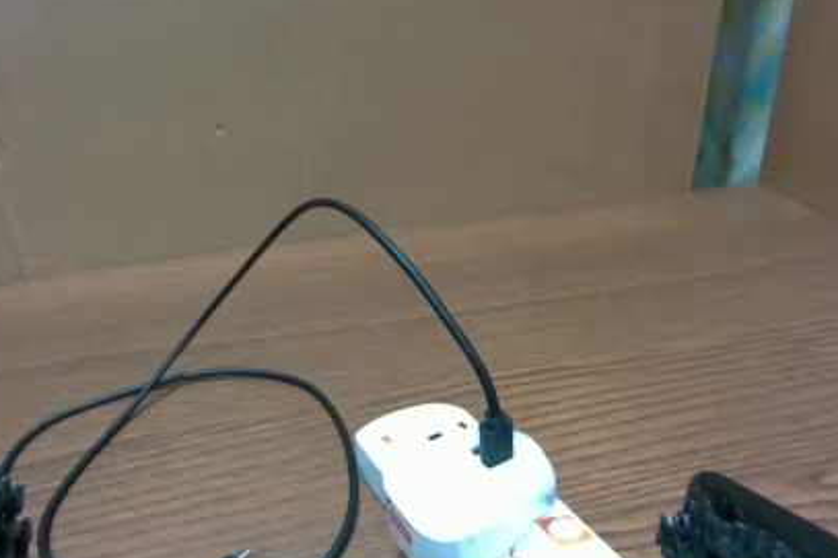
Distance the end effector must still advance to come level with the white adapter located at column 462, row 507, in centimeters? Measured along the approach axis, the fingertips are short of the white adapter located at column 462, row 507 by 12.9 cm.
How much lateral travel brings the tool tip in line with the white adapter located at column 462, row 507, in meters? Seen from the wrist camera, the white adapter located at column 462, row 507 is offset from the fingertips by 0.040 m right.
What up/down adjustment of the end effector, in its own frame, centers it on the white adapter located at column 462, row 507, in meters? The up/down offset of the white adapter located at column 462, row 507 from the tool axis, in the tool frame, is 0.129 m down.
